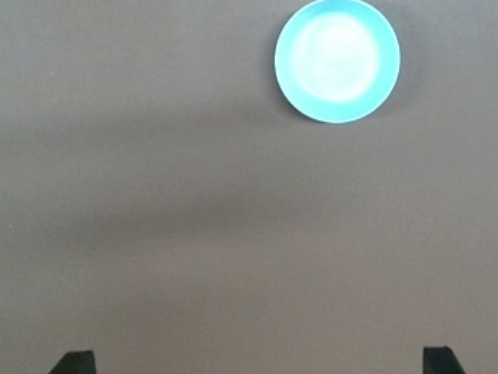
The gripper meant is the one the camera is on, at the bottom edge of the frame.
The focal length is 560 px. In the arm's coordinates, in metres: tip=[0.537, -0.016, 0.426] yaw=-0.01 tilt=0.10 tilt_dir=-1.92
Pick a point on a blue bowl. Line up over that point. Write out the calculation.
Blue bowl: pixel (337, 53)
Spot straight below the gripper: (295, 127)
Error right in the image: about 0.043 m
Error up in the image: about 0.076 m
Image right, in the arm's axes = (cos(yaw), sin(yaw)) = (cos(-0.01), sin(-0.01)) = (1.000, -0.010)
Image up, in the arm's axes = (-sin(yaw), cos(yaw)) = (0.010, 1.000)
Move = error right * image right + error up * image up = 0.043 * (1.000, -0.010) + 0.076 * (0.010, 1.000) = (0.044, 0.076) m
Goal = tip + move = (0.537, -0.016) + (0.044, 0.076) = (0.581, 0.060) m
Length of the move = sqrt(0.044^2 + 0.076^2) = 0.088 m
Lined up before the move (within 0.02 m)? 0.088 >= 0.02, so no
